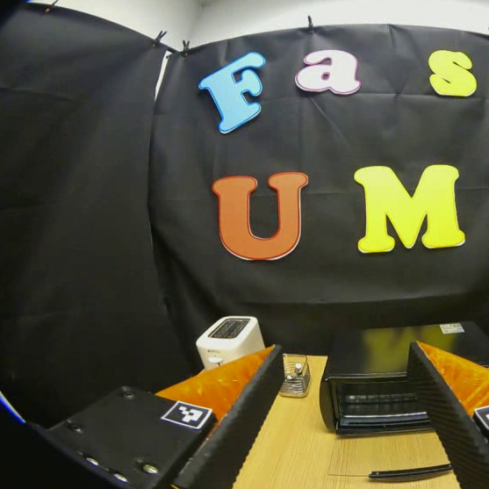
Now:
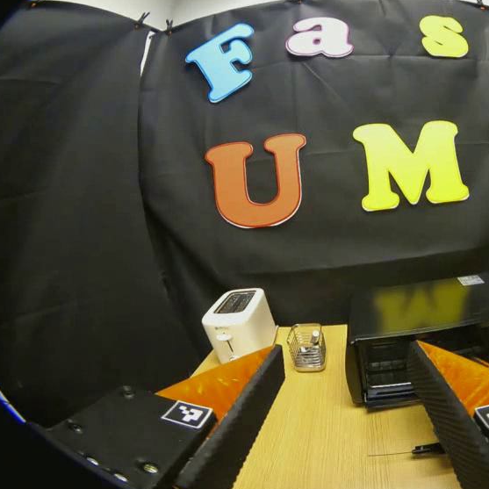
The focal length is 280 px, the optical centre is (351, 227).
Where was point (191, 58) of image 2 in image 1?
[204, 85]
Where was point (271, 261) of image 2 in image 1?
[268, 292]
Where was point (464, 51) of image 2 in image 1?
[472, 89]
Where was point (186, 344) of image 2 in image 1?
[181, 361]
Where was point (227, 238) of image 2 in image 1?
[228, 267]
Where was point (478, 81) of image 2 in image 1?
[483, 121]
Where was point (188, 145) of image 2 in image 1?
[196, 173]
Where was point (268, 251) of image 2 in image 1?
[265, 283]
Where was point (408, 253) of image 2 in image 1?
[399, 294]
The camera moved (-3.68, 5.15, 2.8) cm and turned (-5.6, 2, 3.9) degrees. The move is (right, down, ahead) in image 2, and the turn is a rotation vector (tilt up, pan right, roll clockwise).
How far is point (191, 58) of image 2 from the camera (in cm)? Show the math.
Same point in image 1: (204, 85)
Lens distortion: too large to triangulate
Depth by eye ≈ 66.4 cm
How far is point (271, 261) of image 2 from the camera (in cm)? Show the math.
Same point in image 1: (268, 292)
Lens distortion: too large to triangulate
Depth by eye ≈ 77.1 cm
